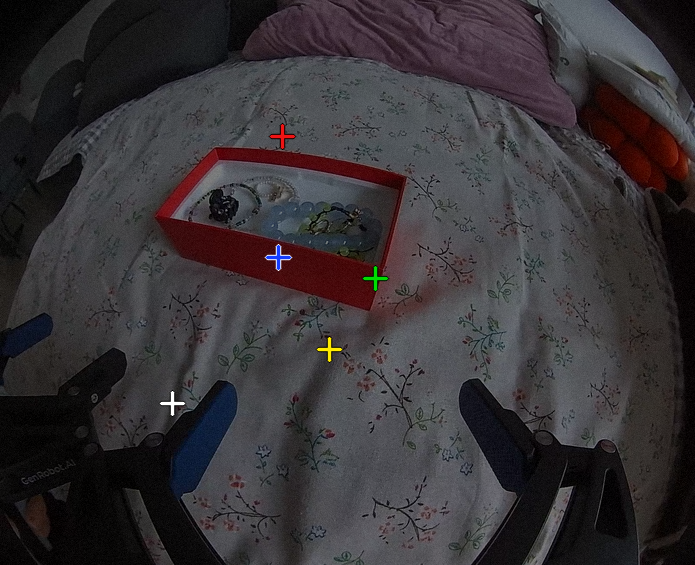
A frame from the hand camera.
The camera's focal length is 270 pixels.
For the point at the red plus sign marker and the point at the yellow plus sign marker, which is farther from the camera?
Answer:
The point at the red plus sign marker.
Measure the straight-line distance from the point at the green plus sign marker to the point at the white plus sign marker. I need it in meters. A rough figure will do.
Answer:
Approx. 0.17 m.
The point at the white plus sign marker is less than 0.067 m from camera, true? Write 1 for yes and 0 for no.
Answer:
0
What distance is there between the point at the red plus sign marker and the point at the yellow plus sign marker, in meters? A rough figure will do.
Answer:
Approx. 0.27 m.
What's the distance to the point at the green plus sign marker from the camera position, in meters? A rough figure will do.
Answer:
Approx. 0.16 m.
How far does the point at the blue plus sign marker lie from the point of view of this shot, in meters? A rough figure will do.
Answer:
Approx. 0.17 m.
